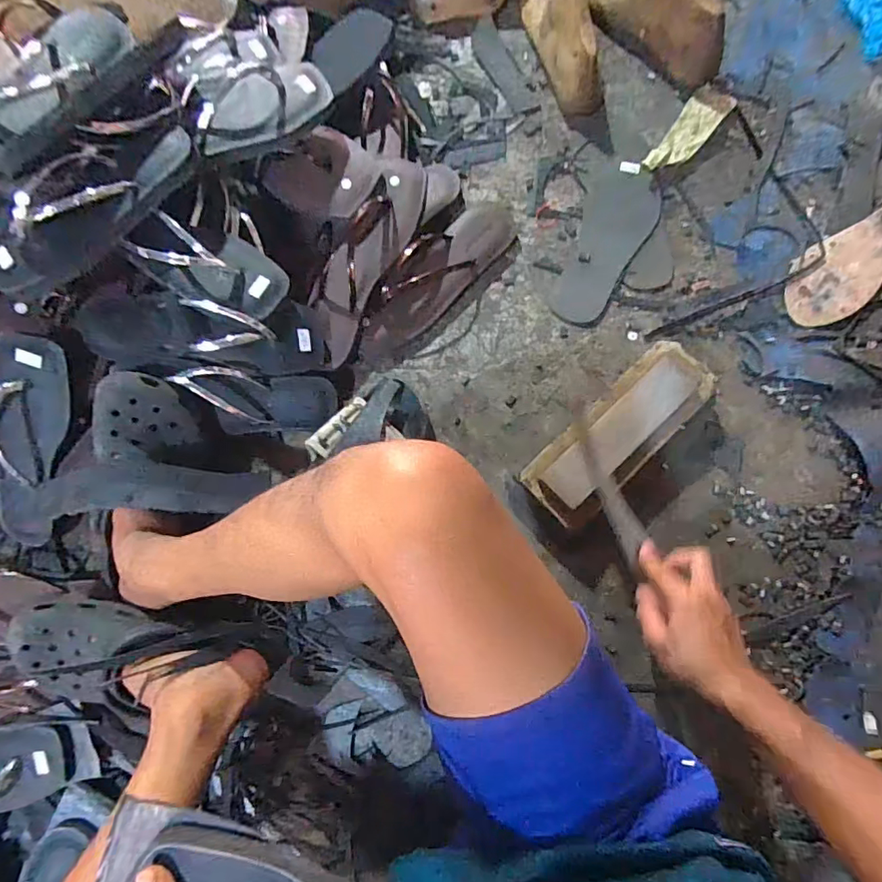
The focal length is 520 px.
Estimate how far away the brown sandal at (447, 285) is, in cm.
64.9
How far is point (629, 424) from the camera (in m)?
0.548
